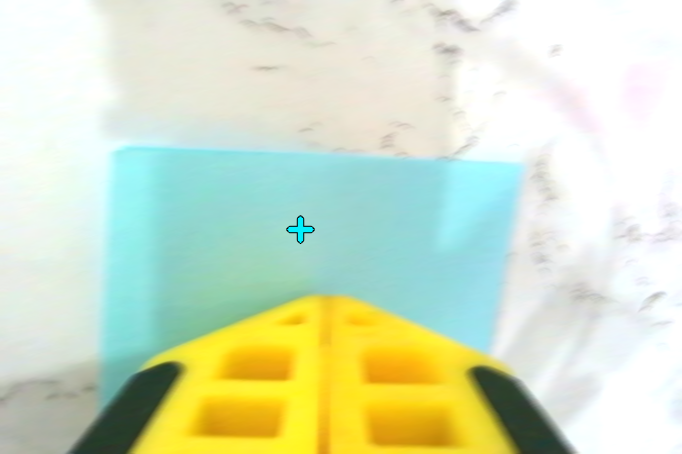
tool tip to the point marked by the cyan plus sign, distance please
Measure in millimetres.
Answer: 23mm.
